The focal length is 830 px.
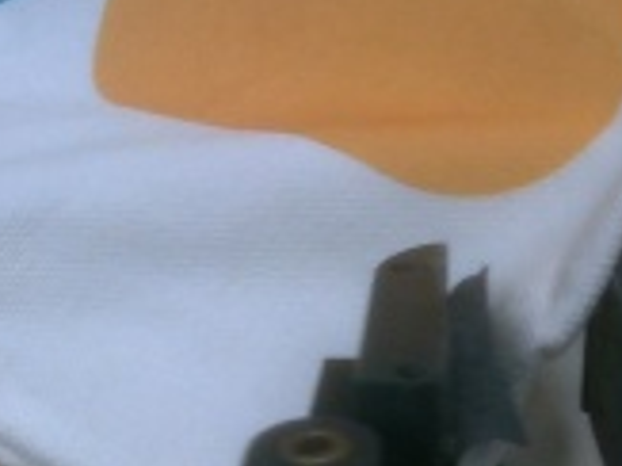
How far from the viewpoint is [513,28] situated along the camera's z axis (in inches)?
6.61

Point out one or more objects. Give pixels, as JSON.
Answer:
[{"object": "bag", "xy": [211, 181]}]

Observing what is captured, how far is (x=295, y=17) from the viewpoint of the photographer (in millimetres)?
188

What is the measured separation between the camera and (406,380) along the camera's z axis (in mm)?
76

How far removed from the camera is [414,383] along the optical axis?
74 mm
